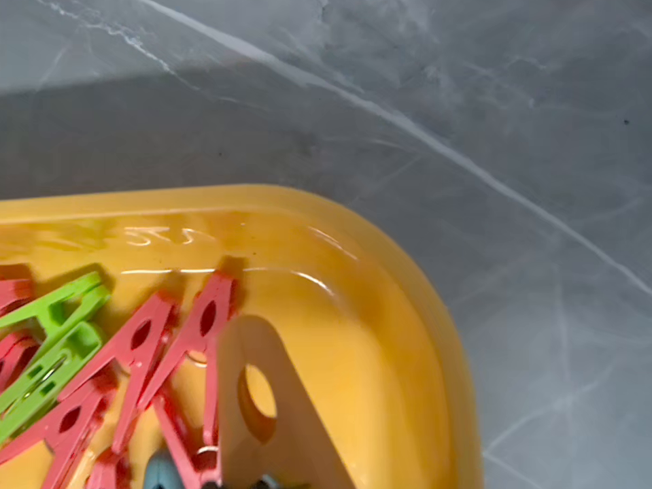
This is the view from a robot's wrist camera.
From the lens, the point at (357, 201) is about 0.176 meters away.
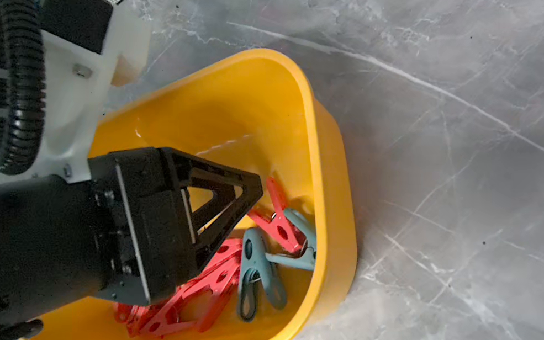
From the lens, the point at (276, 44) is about 0.321 meters away.
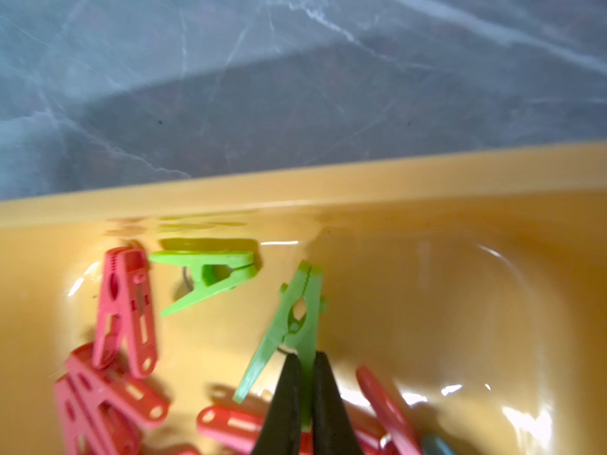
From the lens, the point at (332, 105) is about 0.105 meters away.
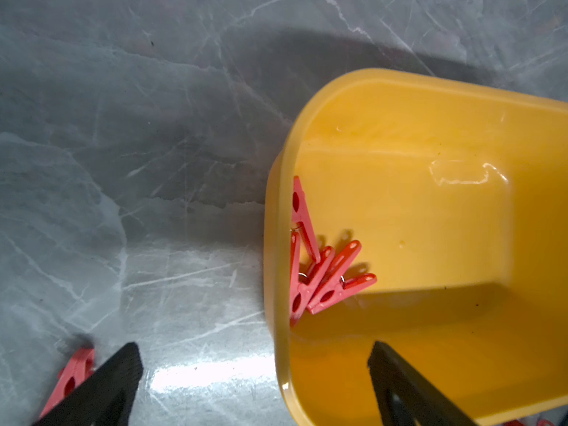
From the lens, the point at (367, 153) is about 0.185 meters away.
